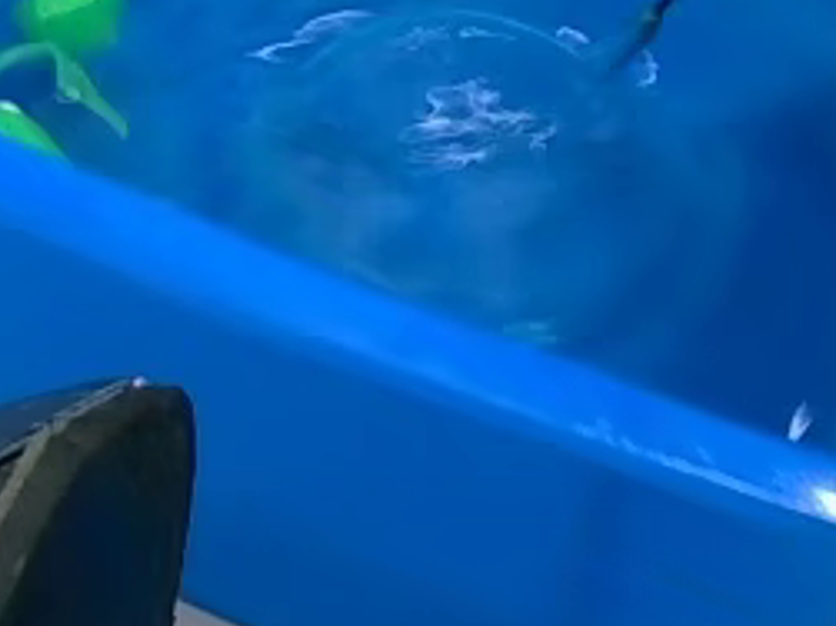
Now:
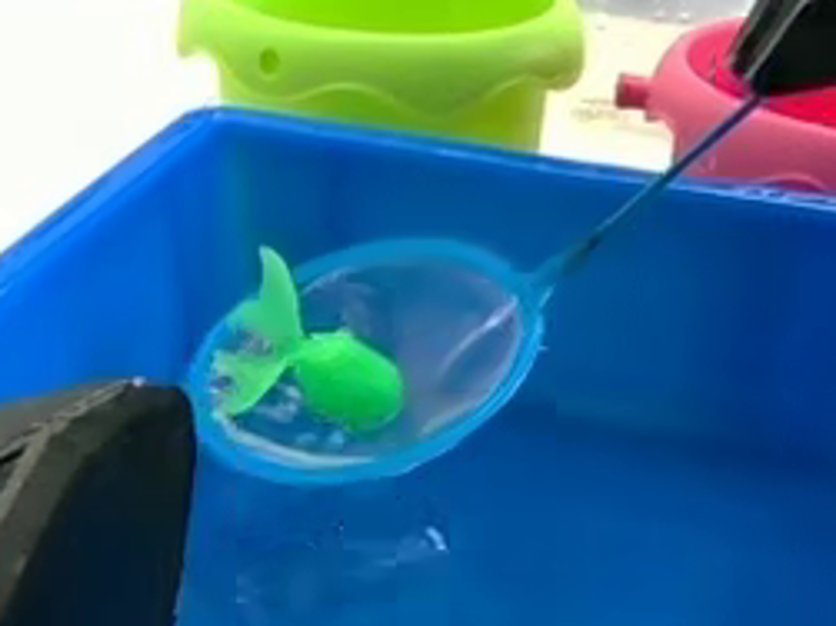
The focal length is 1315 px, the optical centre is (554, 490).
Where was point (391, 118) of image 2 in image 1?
out of view
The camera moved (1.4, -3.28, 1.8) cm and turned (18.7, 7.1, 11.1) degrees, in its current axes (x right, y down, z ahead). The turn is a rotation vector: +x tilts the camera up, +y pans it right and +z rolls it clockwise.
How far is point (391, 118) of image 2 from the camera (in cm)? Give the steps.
Match in image 1: out of view, so can't triangulate
Estimated depth ≈ 34.1 cm
